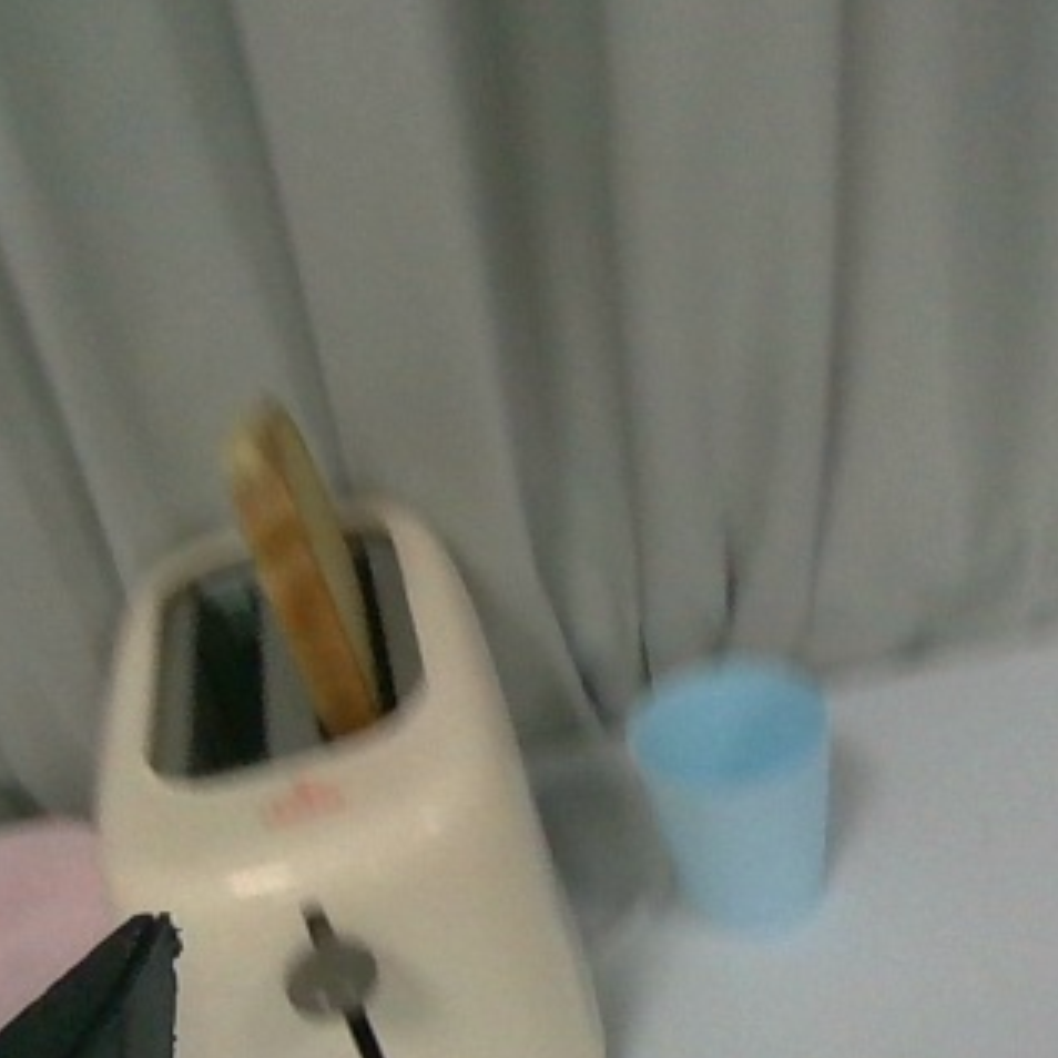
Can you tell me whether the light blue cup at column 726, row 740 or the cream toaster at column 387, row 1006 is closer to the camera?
The cream toaster

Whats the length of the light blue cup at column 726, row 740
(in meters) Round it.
0.10 m

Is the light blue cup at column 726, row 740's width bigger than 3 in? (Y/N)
N

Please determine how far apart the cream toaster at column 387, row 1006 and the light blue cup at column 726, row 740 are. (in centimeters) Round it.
20 cm

